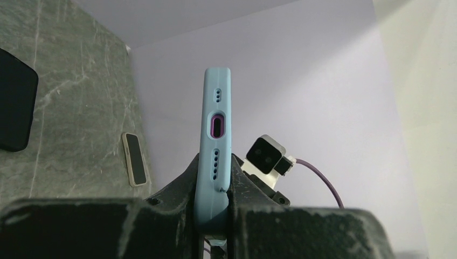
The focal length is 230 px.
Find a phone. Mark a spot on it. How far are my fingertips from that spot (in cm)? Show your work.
Where the fingertips would meet: pixel (218, 158), depth: about 14.9 cm
Phone: pixel (133, 155), depth: about 66.3 cm
Forward = object depth - fingertip depth = 66.3 - 14.9 = 51.4 cm
Right of the fingertips: about -26.3 cm
Down from the fingertips: about 5.2 cm
Straight-line distance = sqrt(forward^2 + right^2 + down^2) = sqrt(51.4^2 + (-26.3)^2 + 5.2^2) = 58.0 cm
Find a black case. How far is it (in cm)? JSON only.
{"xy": [18, 75], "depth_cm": 36.8}
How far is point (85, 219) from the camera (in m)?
0.03
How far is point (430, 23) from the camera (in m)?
0.82
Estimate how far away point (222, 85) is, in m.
0.11
